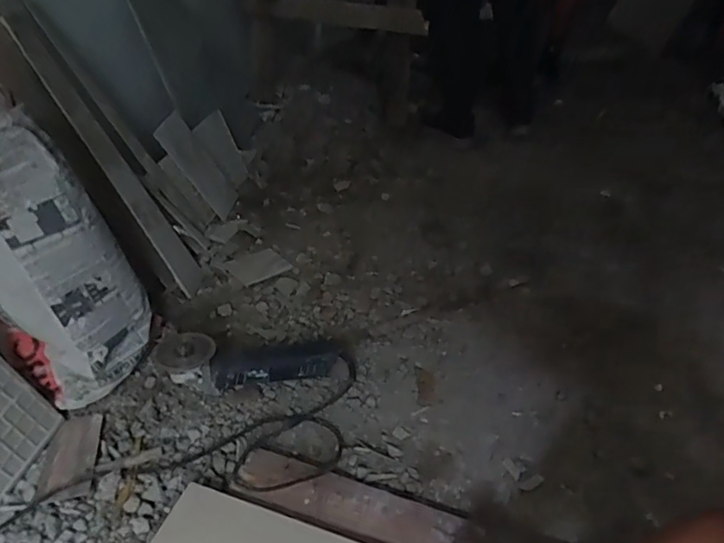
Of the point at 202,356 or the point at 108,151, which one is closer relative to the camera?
the point at 202,356

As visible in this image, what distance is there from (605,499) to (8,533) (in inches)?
33.82

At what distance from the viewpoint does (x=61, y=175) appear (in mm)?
815

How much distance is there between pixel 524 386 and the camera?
97.4 cm

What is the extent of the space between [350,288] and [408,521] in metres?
0.560

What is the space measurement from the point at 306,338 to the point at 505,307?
17.27 inches

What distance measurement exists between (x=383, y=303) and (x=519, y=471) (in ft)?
1.484

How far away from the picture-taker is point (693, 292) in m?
1.202

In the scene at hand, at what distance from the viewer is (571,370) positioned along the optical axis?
1004 mm

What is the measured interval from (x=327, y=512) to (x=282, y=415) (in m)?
0.205

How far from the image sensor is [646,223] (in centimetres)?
140.3

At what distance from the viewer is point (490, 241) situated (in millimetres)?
1296

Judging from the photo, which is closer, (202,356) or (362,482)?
(362,482)

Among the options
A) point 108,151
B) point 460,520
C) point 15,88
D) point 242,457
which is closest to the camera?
point 460,520

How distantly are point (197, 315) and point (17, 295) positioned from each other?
364mm

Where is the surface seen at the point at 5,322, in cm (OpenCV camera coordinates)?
(-57.2, 8.1, 83.7)

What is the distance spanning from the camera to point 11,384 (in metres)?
0.814

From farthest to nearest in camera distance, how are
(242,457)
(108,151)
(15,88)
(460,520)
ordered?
(108,151) → (15,88) → (242,457) → (460,520)

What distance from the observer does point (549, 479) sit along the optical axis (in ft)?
2.667

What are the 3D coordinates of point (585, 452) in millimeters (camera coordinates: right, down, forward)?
(365, 296, 853)

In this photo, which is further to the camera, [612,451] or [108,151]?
[108,151]

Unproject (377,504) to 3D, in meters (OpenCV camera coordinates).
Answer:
(0.023, 0.334, 0.749)

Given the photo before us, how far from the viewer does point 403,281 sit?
1.225 meters
